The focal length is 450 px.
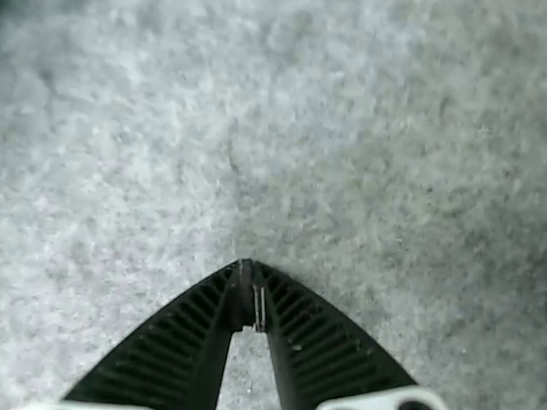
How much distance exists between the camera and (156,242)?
12.5cm

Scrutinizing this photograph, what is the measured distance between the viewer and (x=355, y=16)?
0.109 metres

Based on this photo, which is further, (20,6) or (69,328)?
(69,328)

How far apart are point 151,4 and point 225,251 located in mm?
66

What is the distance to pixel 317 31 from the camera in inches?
4.33

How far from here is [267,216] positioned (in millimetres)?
122

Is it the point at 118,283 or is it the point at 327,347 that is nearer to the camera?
the point at 327,347

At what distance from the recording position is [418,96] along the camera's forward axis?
4.48 inches

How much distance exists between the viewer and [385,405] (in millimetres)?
76

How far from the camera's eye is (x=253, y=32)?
110 mm

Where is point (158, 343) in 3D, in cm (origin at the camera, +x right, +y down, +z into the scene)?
(-2.4, 2.9, 9.5)

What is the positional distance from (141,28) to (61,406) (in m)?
0.085

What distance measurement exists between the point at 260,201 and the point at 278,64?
3.6cm

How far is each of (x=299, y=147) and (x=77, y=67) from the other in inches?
2.36

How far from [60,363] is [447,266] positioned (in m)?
0.117

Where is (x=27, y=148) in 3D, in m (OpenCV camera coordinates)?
(-0.065, -0.015, 0.118)

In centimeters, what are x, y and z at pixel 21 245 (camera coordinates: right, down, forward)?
(-7.0, 1.1, 12.5)

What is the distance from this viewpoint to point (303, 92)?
0.114 meters

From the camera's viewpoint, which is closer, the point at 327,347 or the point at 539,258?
the point at 327,347

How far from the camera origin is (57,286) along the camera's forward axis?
0.128 m

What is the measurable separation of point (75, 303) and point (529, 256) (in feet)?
0.423
